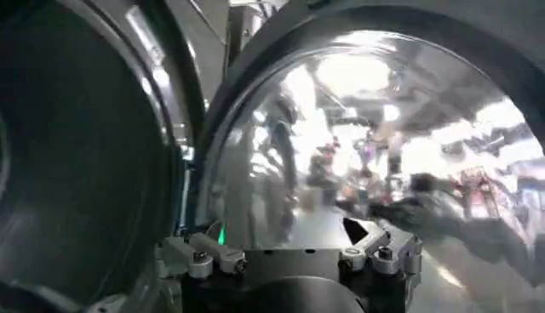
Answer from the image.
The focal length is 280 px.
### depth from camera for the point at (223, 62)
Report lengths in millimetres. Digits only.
594

